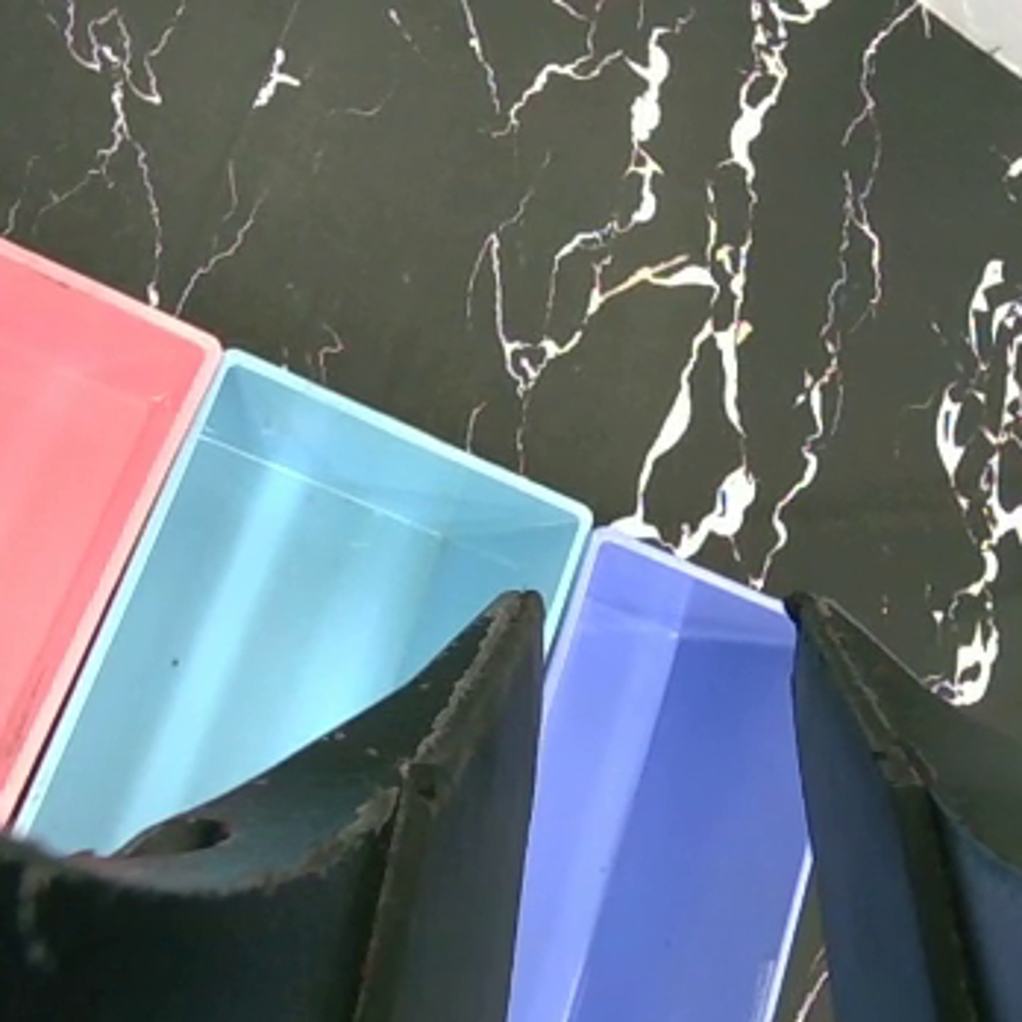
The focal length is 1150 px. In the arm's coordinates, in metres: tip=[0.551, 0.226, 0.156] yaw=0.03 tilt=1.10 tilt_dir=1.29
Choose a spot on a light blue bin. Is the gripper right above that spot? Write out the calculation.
Light blue bin: at (321, 547)
Where the gripper would land: (361, 633)
Error right in the picture ~ -0.009 m
Error up in the picture ~ 0.019 m
Picture right, in the arm's axes = (cos(yaw), sin(yaw)) = (cos(0.03), sin(0.03)) = (1.000, 0.030)
Picture up, in the arm's axes = (-sin(yaw), cos(yaw)) = (-0.030, 1.000)
Move = error right * picture right + error up * picture up = -0.009 * (1.000, 0.030) + 0.019 * (-0.030, 1.000) = (-0.010, 0.019) m
Goal = tip + move = (0.551, 0.226) + (-0.010, 0.019) = (0.541, 0.245) m
Distance to move = sqrt((-0.010)**2 + 0.019**2) = 0.021 m
Lined up (within 0.02 m)? 0.021 >= 0.02, so no
